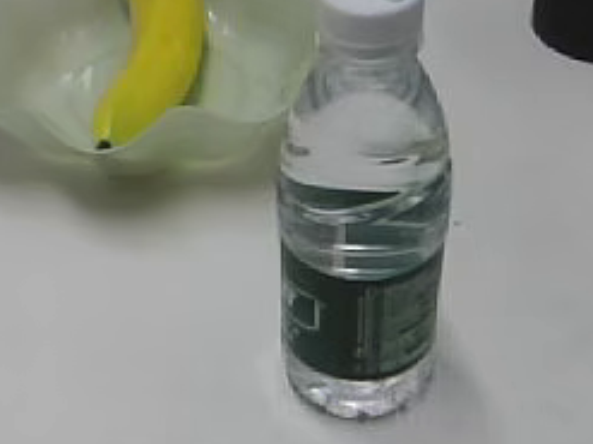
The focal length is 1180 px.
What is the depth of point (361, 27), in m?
0.346
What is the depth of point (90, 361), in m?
0.479
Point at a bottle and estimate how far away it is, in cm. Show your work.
Location: (363, 195)
Opposite edges: (277, 188), (450, 188)
Apparent size = 450 - 277 = 173 px
True size ≈ 5.6 cm
Distance from the camera = focal length · true size / apparent size = 1180 · 5.6 / 173 = 38.2 cm
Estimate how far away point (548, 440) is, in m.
0.442
